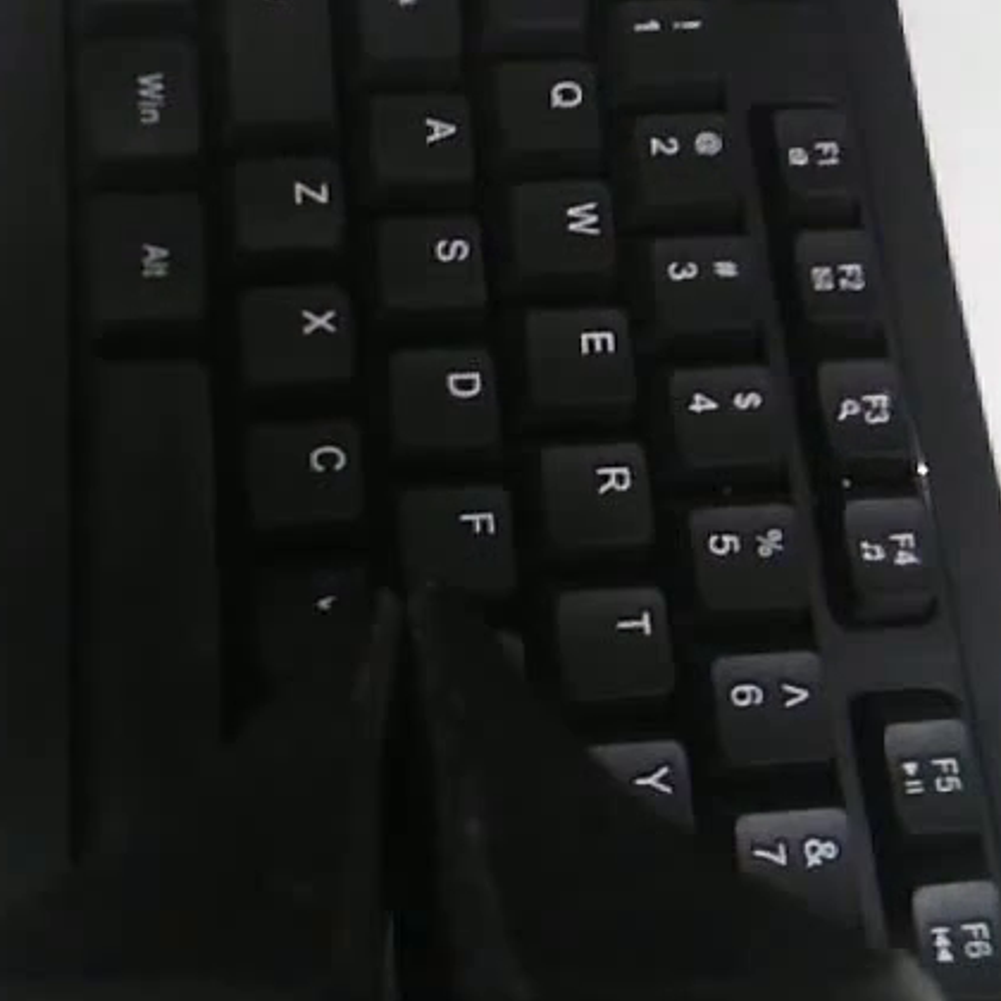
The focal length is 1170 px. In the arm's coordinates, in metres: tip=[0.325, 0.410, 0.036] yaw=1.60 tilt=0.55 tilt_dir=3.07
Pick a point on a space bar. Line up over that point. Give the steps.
Space bar: at (146, 716)
Going straight down, the gripper lands at: (381, 718)
Gap right in the image ≈ -0.029 m
Gap up in the image ≈ 0.000 m
Image right, in the arm's axes = (cos(yaw), sin(yaw)) = (cos(1.60), sin(1.60)) = (-0.029, 1.000)
Image up, in the arm's axes = (-sin(yaw), cos(yaw)) = (-1.000, -0.029)
Move = gap right × image right + gap up × image up = -0.029 × (-0.029, 1.000) + 0.000 × (-1.000, -0.029) = (0.001, -0.029) m
Target = tip + move = (0.325, 0.410) + (0.001, -0.029) = (0.326, 0.381) m
Distance to move = √(0.001² + (-0.029)²) = 0.029 m
Lined up already (within 0.02 m)? 0.029 ≥ 0.02, so no
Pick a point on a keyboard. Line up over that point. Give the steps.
Keyboard: at (461, 237)
Going straight down, the gripper lands at: (381, 718)
Gap right in the image ≈ 0.010 m
Gap up in the image ≈ 0.064 m
Image right, in the arm's axes = (cos(yaw), sin(yaw)) = (cos(1.60), sin(1.60)) = (-0.029, 1.000)
Image up, in the arm's axes = (-sin(yaw), cos(yaw)) = (-1.000, -0.029)
Move = gap right × image right + gap up × image up = 0.010 × (-0.029, 1.000) + 0.064 × (-1.000, -0.029) = (-0.064, 0.008) m
Target = tip + move = (0.325, 0.410) + (-0.064, 0.008) = (0.261, 0.418) m
Distance to move = √((-0.064)² + 0.008²) = 0.064 m
Lined up already (within 0.02 m)? 0.064 ≥ 0.02, so no
